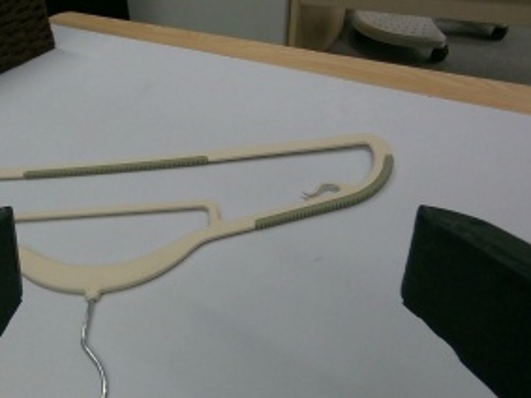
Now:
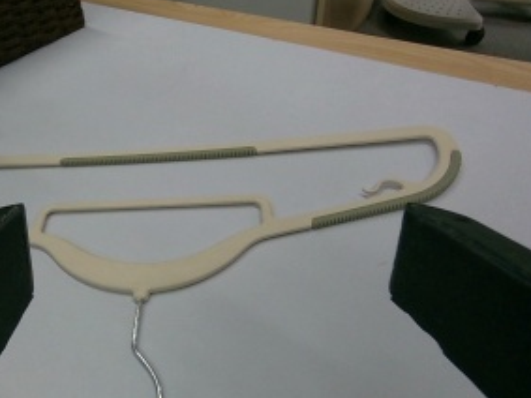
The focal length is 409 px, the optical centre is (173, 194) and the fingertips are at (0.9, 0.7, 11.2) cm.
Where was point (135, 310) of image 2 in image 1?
[86, 309]
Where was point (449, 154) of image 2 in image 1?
[383, 159]
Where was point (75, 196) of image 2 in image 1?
[37, 205]
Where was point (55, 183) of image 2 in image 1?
[18, 194]
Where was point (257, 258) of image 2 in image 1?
[205, 257]
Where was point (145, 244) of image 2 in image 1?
[99, 248]
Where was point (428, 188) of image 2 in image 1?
[362, 190]
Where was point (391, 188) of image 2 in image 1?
[329, 191]
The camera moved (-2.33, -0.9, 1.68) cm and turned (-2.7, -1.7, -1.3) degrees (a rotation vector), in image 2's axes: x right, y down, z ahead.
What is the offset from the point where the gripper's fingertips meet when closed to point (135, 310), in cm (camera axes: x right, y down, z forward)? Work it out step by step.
Same point in image 1: (86, 309)
Lens distortion: small
Corrected for the turn = (86, 309) rotated by (2.7, 1.7, 1.3) degrees = (97, 286)
Disparity in x = 97 - 135 = -38 px
Pixels from centre = 97 - 173 = -76 px
Depth = (focal length · move right - pixels from centre · move ahead) / disparity = (409 · (-2.33) - (-76) · 1.68) / (-38) = (-952.97 - (-127.68)) / (-38) = -825.29 / (-38) = 21.7 cm
Right of the camera = (x - centre x) · depth / focal length = (135 - 173) · 21.7 / 409 = -2.0 cm
Down from the camera = (y - centre y) · depth / focal length = (310 - 194) · 21.7 / 409 = 6.2 cm
From the fingertips = (right, down, depth) - fingertips = (-2.0, 6.2, 21.7) - (0.9, 0.7, 11.2) = (-2.9, 5.5, 10.5) cm
Is that point where the fingertips would close? no
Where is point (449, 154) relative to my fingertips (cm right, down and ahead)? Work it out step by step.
Same point in image 1: (383, 159)
Lens distortion: small
Corrected for the turn = (383, 159) rotated by (2.7, 1.7, 1.3) degrees = (401, 144)
Disparity in x = 401 - 449 = -48 px
Pixels from centre = 401 - 173 = 228 px
Depth = (focal length · move right - pixels from centre · move ahead) / disparity = (409 · (-2.33) - 228 · 1.68) / (-48) = (-952.97 - 383.04) / (-48) = -1336.01 / (-48) = 27.8 cm
Right of the camera ≈ 18.9 cm
Down from the camera ≈ -2.7 cm
From the fingertips = (right, down, depth) - fingertips = (18.9, -2.7, 27.8) - (0.9, 0.7, 11.2) = (18.0, -3.4, 16.6) cm
Is that point where the fingertips would close? no
